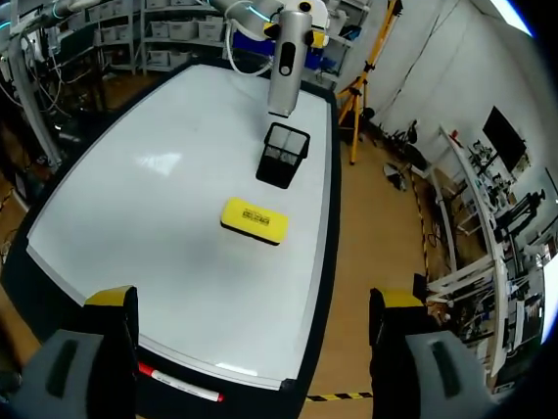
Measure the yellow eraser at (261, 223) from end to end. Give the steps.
Physical size: about 11.1 cm
Edge pixels: (223, 209), (285, 232)
Size in pixels = sqrt((285 - 223)^2 + (232 - 209)^2) = 66 px
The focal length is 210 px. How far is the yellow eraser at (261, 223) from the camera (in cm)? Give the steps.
Depth = focal length * physical size / size in pixels = 210 * 11.1 / 66 = 35.3 cm
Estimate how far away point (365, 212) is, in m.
1.49
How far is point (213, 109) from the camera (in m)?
0.54
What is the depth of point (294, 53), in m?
0.24
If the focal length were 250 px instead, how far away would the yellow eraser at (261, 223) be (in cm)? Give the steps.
Depth = focal length * physical size / size in pixels = 250 * 11.1 / 66 = 42.0 cm
